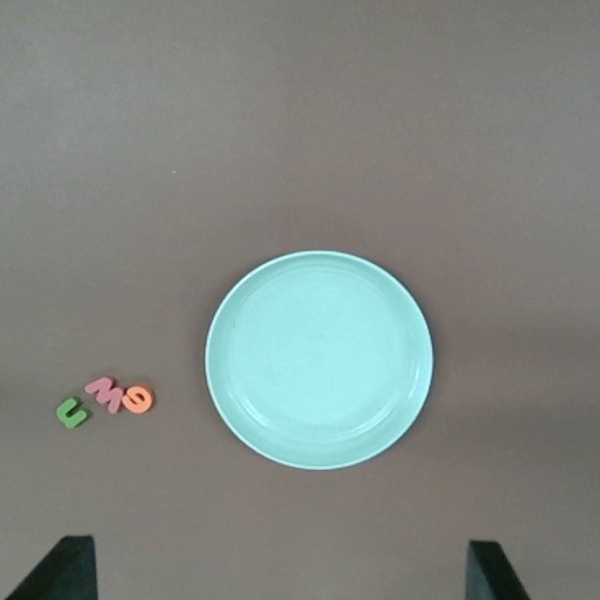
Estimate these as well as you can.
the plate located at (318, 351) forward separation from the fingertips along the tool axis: 40.7 cm.
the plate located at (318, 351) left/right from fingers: Right by 0.6 cm.
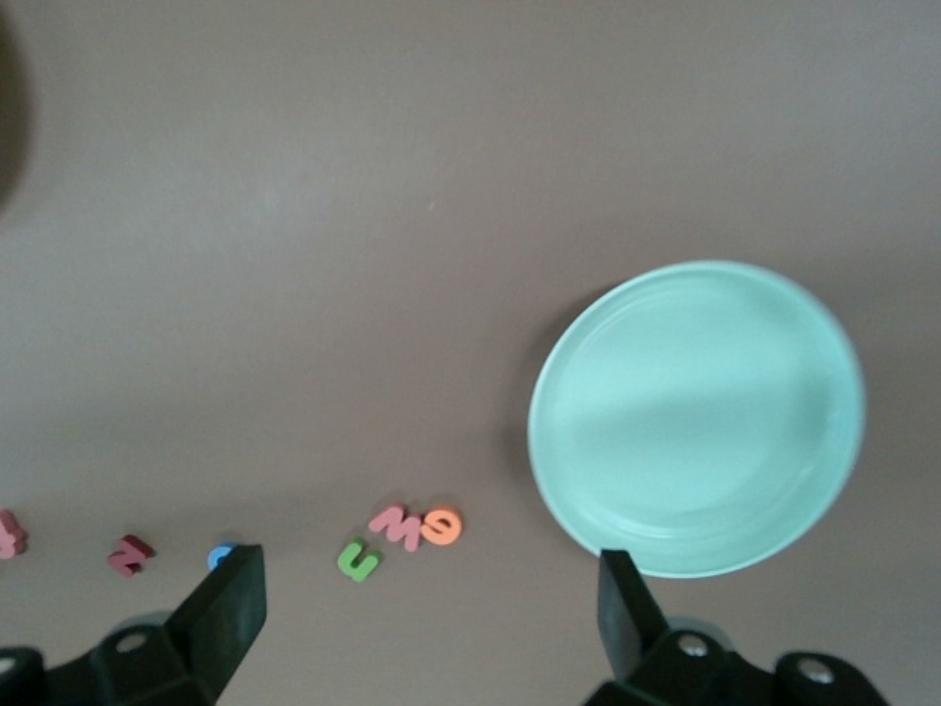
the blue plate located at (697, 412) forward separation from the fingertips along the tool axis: 19.4 cm.
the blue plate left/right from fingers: Right by 15.4 cm.
